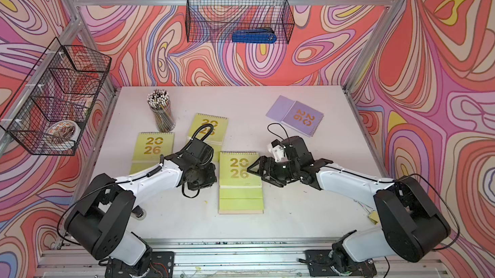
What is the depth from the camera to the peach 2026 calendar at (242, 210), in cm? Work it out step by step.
Real size ≈ 15.5 cm
Opposite edges: (219, 210), (264, 210)
Apparent size = 264 - 219 = 45 px
Focal length ≈ 250 px
Depth = focal length · real size / apparent size = 250 · 15.5 / 45 = 86.1 cm
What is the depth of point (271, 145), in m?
0.872
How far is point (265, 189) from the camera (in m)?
0.904
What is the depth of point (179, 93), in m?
1.251
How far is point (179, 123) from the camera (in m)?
1.093
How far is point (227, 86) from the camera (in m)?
1.263
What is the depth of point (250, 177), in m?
0.894
